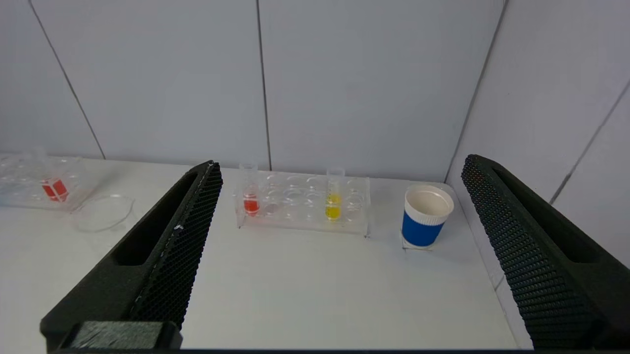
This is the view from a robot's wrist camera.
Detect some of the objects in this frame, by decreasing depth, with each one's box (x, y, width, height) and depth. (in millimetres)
- test tube with red liquid: [239, 164, 20, 52]; 644 mm
- clear test tube rack: [233, 171, 137, 66]; 629 mm
- clear test tube rack: [0, 154, 95, 57]; 599 mm
- test tube with red liquid: [42, 178, 26, 24]; 582 mm
- test tube with yellow liquid: [325, 168, 20, 53]; 559 mm
- blue and white cup: [401, 184, 53, 65]; 531 mm
- clear glass petri dish: [73, 194, 61, 39]; 471 mm

